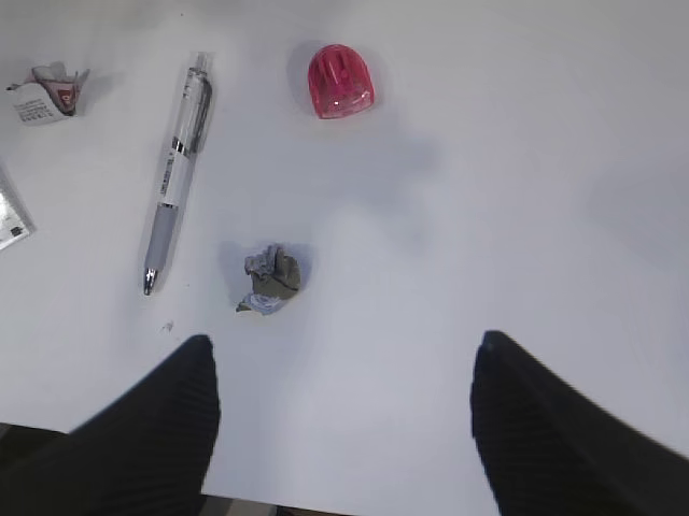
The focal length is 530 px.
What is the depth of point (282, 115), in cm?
32.8
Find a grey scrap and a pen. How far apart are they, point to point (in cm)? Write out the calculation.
Grey scrap: at (273, 269), depth ≈ 30.6 cm
Pen: at (197, 91), depth ≈ 32.0 cm
Gap across the image ≈ 11.6 cm
Depth gap = 32.0 - 30.6 = 1.4 cm
Total distance = sqrt(gap across the image^2 + depth gap^2) = sqrt(11.6^2 + 1.4^2) = 11.7 cm
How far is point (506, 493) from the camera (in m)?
0.101
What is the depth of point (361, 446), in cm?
32.6
